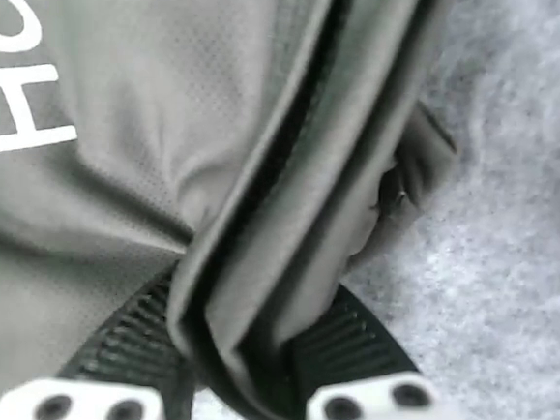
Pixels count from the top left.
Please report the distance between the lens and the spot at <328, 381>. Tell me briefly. Around 8.4 cm.
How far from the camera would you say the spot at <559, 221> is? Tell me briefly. It's about 10.5 cm away.
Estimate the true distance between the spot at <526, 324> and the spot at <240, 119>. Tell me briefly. About 9.3 cm, straight-line.
